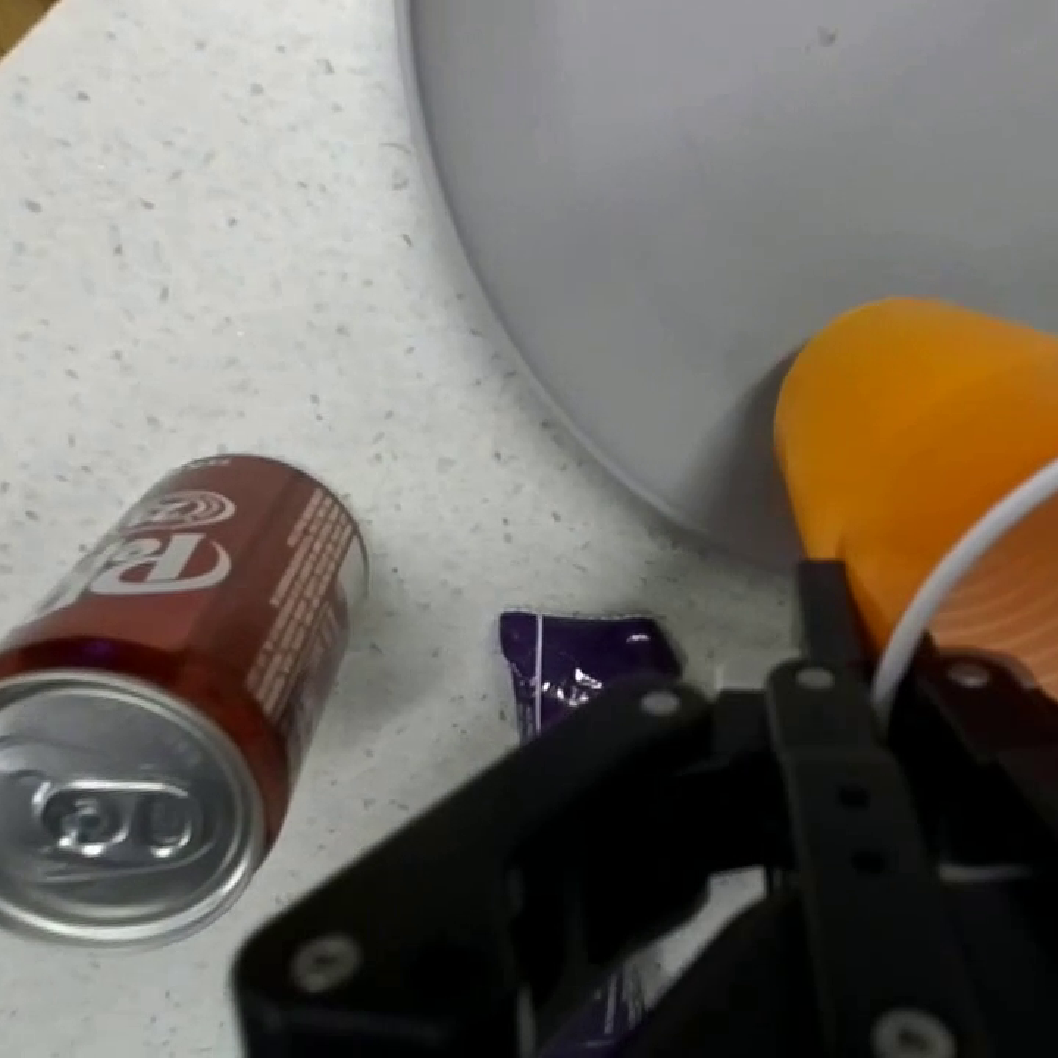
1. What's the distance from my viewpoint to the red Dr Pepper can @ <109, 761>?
16.8 centimetres
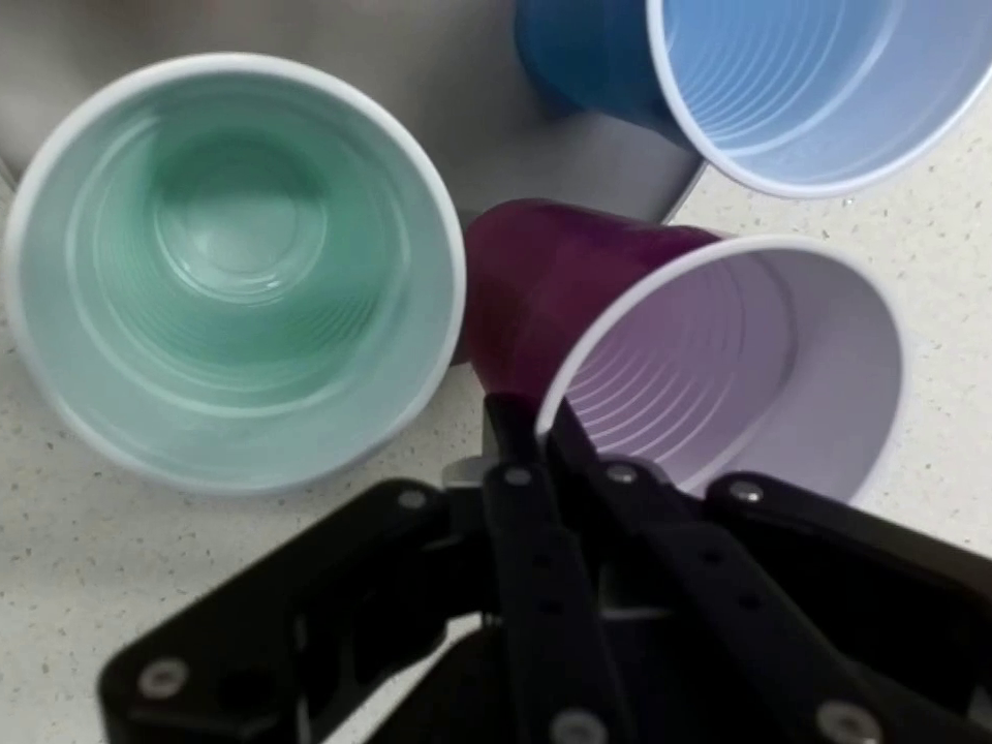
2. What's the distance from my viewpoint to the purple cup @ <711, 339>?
20.9 centimetres
